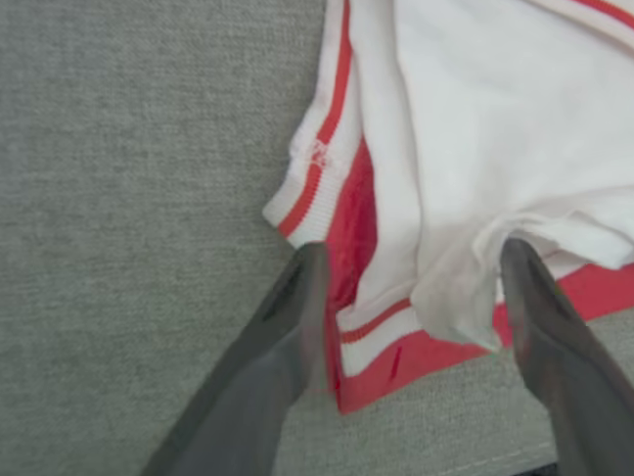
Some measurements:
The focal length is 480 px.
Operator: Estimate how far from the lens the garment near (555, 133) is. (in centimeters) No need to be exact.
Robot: 13 centimeters.
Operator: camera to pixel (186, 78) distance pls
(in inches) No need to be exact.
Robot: Somewhere near 4 inches.
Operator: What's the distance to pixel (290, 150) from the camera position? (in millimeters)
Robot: Estimated at 118 millimeters.
